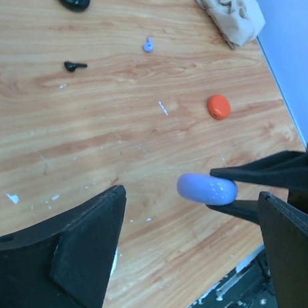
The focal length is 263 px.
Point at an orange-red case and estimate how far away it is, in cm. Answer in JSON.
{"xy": [219, 106], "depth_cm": 49.9}
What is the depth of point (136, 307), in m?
0.330
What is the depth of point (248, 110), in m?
0.582
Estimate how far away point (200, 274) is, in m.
0.397
